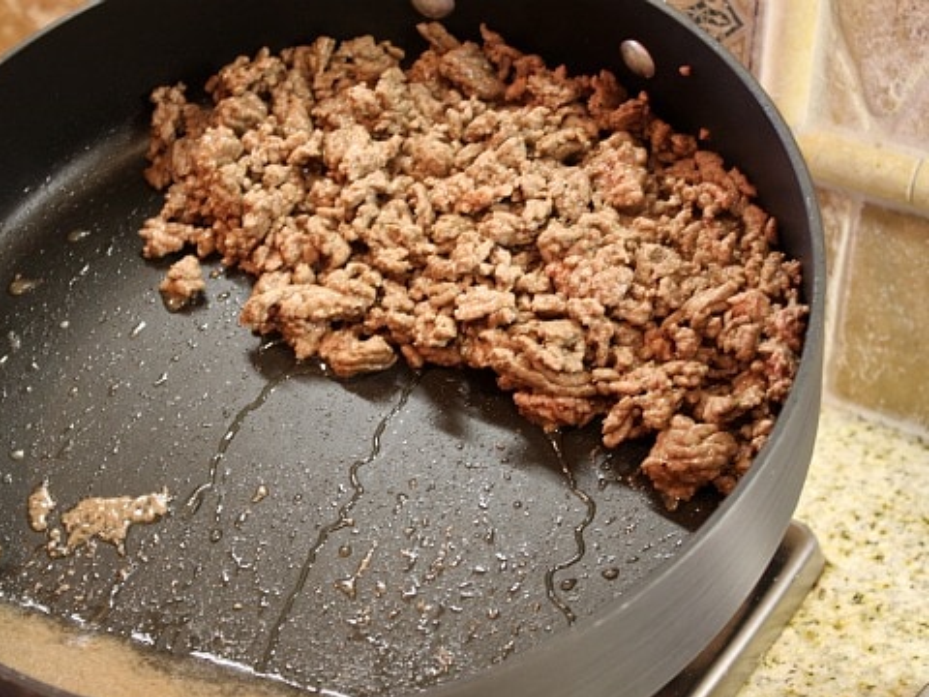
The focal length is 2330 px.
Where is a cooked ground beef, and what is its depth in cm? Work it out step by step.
Position in the image: (490, 239)
Endpoints: (153, 111), (798, 355)
Span in the image = √((798 - 153)² + (355 - 111)²) = 690 px
Physical span ≈ 21.5 cm
Depth = focal length × physical span / span in the image = 2330 × 21.5 / 690 = 72.6 cm
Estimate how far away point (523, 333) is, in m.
0.702
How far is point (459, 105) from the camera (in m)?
0.759
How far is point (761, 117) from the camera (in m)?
0.685
